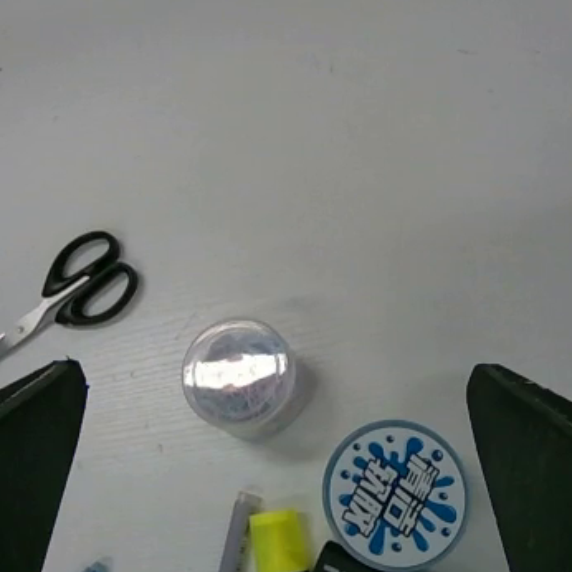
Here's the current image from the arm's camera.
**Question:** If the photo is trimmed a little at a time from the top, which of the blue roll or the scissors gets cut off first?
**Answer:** the scissors

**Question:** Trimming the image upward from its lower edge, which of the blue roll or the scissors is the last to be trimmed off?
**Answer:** the scissors

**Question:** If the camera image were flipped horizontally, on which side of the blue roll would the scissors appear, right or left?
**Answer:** right

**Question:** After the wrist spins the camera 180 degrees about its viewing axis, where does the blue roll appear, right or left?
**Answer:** left

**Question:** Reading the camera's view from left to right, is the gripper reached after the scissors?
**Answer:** yes

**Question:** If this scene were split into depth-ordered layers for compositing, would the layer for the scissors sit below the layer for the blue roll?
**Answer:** yes

